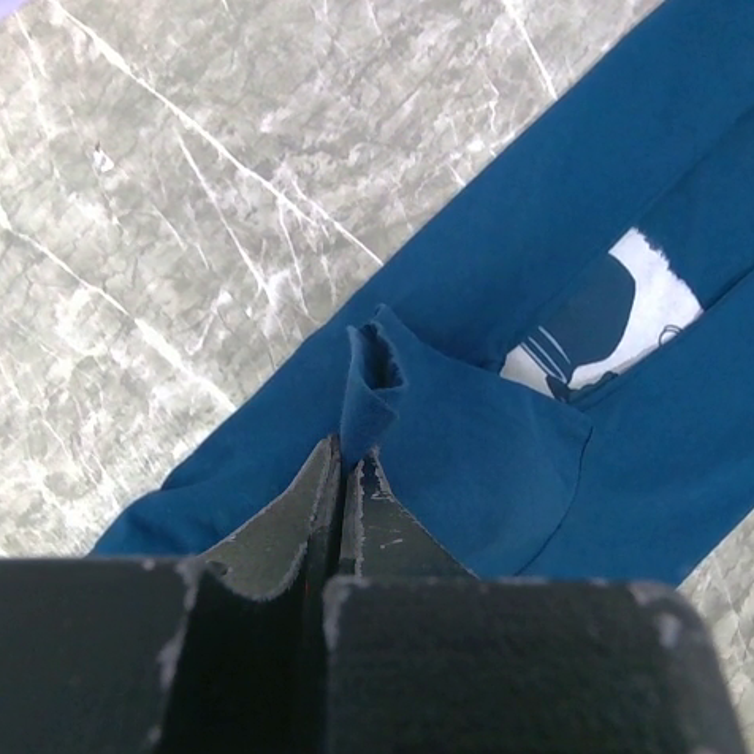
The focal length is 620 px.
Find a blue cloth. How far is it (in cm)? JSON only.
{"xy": [723, 135], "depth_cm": 34.7}
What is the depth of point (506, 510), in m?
0.290
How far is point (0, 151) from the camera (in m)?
0.311
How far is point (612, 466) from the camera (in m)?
0.324
